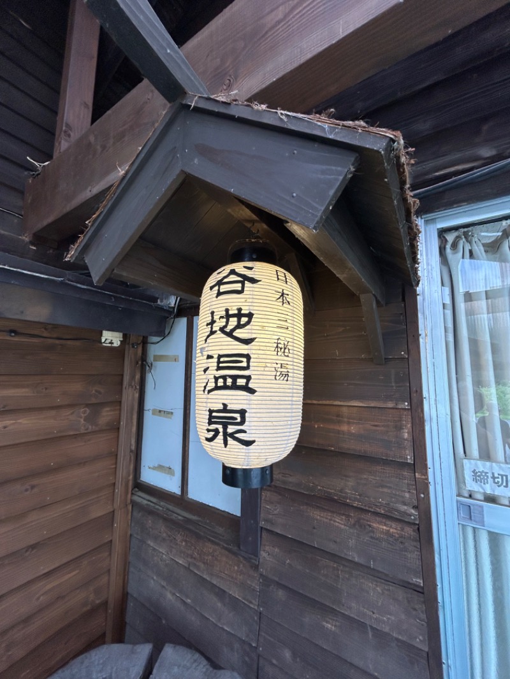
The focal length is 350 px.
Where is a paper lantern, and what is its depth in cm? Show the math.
Pixel: (248, 366)
Opposite edges: (247, 486), (253, 246)
Span in pixels = √((253 − 247)² + (486 − 246)²) = 240 px
Actual span ≈ 65.0 cm
Depth = focal length × actual span ÷ span in pixels = 350 × 65.0 ÷ 240 = 94.8 cm
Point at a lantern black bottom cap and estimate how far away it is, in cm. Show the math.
Pixel: (247, 476)
Opposite edges: (222, 476), (272, 476)
Span in pixels = 272 − 222 = 50 px
Actual span ≈ 14.3 cm
Depth = focal length × actual span ÷ span in pixels = 350 × 14.3 ÷ 50 = 100.1 cm
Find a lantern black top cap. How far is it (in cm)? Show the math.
Pixel: (252, 251)
Opposite edges: (228, 251), (275, 252)
Span in pixels = √((275 − 228)² + (252 − 251)²) = 47 px
Actual span ≈ 13.5 cm
Depth = focal length × actual span ÷ span in pixels = 350 × 13.5 ÷ 47 = 100.5 cm
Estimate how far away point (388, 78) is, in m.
1.024
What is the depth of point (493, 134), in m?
1.055
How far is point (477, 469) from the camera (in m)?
1.083
